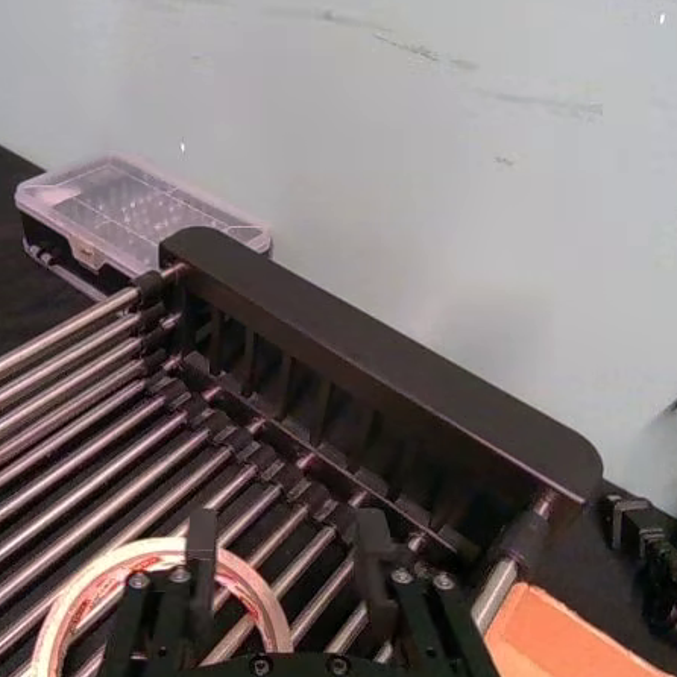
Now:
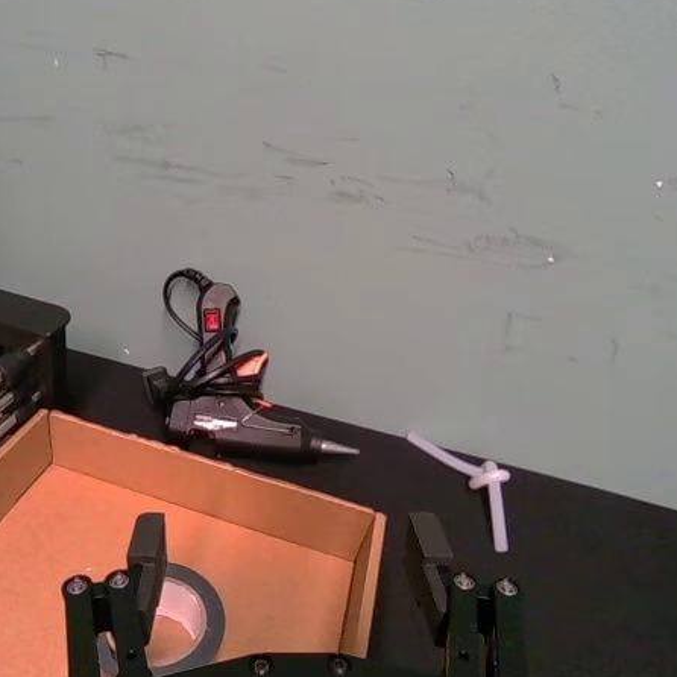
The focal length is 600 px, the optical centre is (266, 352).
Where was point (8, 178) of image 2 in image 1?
[477, 181]
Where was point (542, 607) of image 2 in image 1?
out of view
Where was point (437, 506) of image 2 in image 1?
out of view
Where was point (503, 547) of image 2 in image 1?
out of view
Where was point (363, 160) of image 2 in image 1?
out of view
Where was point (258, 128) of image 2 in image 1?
out of view
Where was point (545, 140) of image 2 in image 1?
out of view
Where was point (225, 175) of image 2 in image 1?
out of view
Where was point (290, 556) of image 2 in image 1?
out of view
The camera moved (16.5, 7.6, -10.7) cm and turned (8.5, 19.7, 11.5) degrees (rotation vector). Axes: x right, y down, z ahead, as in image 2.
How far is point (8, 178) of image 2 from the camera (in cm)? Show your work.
Match in image 1: (477, 181)
Lens distortion: small
Without the rotation = (477, 181) rotated by (-8.5, -19.7, -11.5) degrees = (234, 265)
Parallax in x = 234 − 8 = 226 px
Pixels from centre = 234 − 266 = -32 px
Depth = (focal length × move right − pixels from centre × move ahead) / parallax = (600 × 16.5 − (-32) × (-10.7)) / 226 = (9900 − 342.4) / 226 = 9557.6 / 226 = 42.3 cm
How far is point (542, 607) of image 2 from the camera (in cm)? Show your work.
Match in image 1: out of view, so can't triangulate
Estimated depth ≈ 31.7 cm
